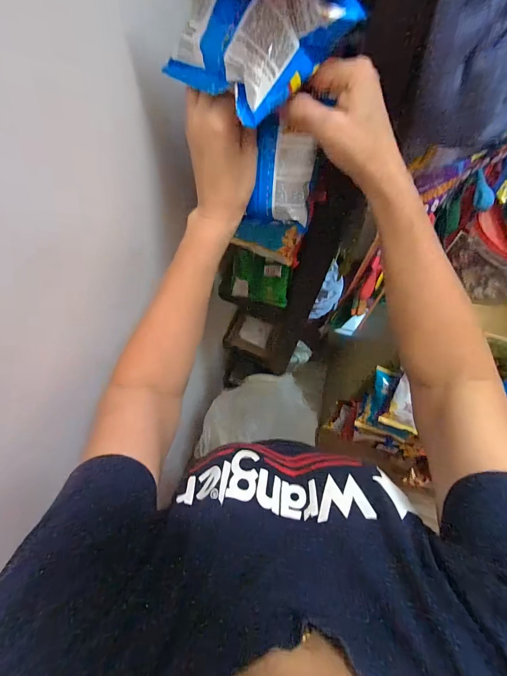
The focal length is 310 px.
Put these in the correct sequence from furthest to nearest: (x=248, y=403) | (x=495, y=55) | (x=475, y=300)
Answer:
(x=248, y=403), (x=475, y=300), (x=495, y=55)

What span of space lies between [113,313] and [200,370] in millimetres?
542

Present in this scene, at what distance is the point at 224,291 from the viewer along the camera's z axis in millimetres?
742

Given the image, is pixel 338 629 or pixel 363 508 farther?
pixel 363 508

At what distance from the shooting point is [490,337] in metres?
0.54

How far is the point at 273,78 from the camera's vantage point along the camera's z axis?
0.726ft

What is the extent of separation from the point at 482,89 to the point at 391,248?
0.462 ft

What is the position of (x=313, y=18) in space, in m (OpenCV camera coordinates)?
(0.042, -0.225, 0.220)

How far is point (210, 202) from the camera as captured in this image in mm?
287

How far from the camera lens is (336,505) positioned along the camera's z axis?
0.849 ft

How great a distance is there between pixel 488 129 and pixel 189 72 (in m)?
0.28

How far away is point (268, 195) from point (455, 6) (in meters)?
0.18

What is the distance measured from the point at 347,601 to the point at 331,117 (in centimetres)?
33.9

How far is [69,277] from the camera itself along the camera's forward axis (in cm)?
32.0

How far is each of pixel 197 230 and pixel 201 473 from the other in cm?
22.9

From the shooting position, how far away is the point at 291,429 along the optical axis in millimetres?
790

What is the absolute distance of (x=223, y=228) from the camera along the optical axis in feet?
0.97

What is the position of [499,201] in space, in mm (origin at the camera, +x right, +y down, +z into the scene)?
(414, -230, 523)

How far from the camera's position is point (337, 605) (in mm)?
184

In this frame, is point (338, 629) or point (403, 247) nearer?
point (338, 629)

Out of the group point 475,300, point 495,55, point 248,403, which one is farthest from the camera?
point 248,403

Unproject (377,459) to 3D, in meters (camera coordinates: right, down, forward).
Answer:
(0.427, 0.420, 1.074)

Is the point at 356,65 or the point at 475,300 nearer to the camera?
the point at 356,65
